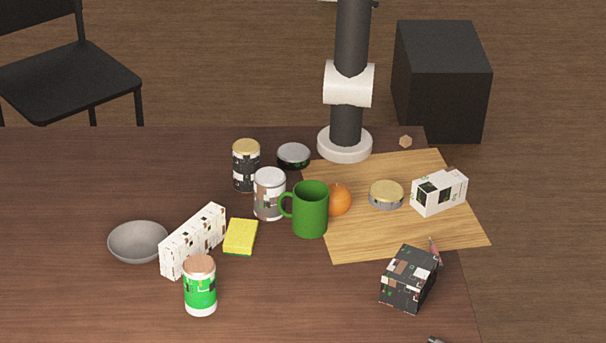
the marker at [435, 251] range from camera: 2.0 m
